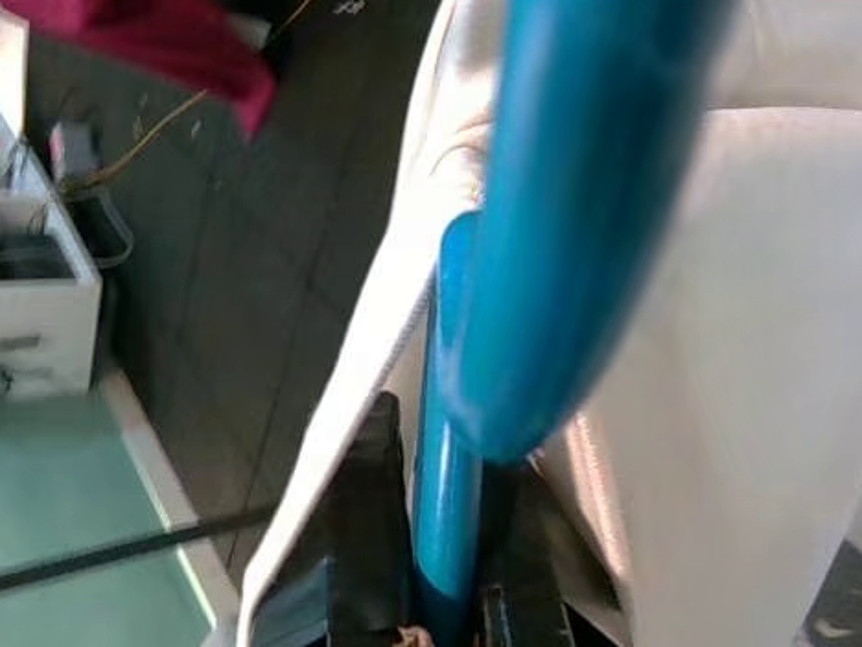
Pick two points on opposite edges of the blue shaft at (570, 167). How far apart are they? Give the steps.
Actual size ~ 1.4 cm
Opposite edges: (492, 153), (677, 186)
Size in the image = sqrt((677 - 492)**2 + (186 - 153)**2) = 188 px
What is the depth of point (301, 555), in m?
0.07
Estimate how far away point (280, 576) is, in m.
0.07
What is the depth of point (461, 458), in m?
0.07
